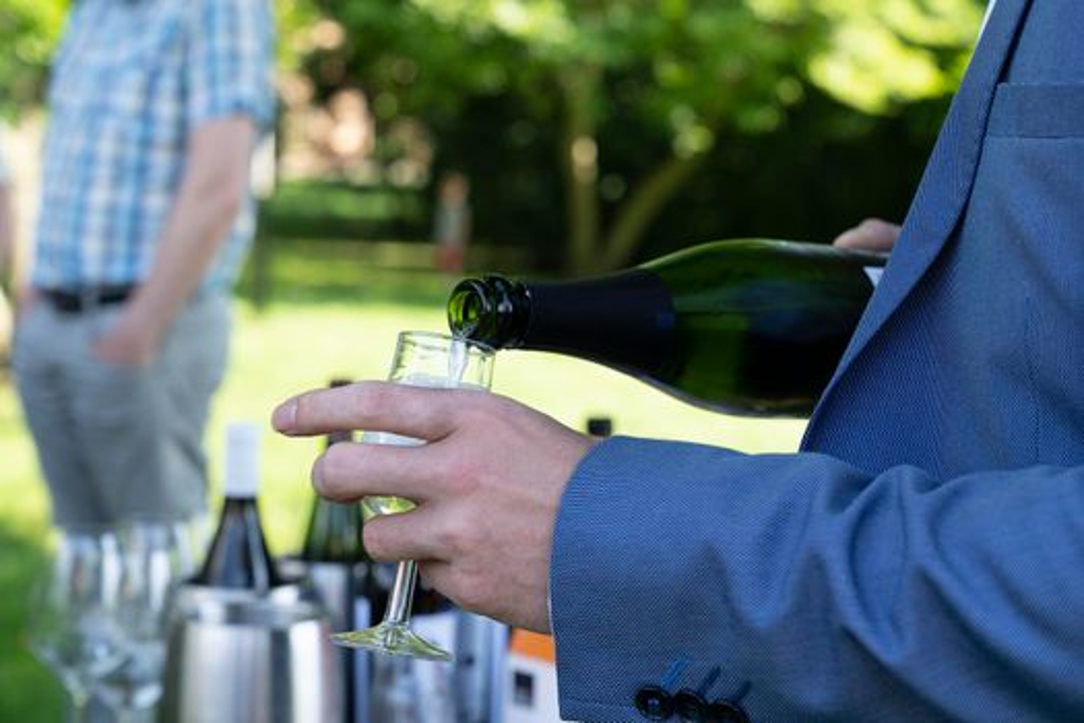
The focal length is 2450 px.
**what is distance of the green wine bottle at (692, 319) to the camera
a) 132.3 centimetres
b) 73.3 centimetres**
a

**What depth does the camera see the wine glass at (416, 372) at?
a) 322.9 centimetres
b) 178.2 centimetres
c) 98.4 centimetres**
c

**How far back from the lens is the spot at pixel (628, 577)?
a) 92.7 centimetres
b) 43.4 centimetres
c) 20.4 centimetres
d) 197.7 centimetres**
a

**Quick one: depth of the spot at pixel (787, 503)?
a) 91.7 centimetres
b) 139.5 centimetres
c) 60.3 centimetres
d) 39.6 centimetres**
a

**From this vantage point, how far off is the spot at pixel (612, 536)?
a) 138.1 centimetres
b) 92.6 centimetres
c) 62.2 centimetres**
b

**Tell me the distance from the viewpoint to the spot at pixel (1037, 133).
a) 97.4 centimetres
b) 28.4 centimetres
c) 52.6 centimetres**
a

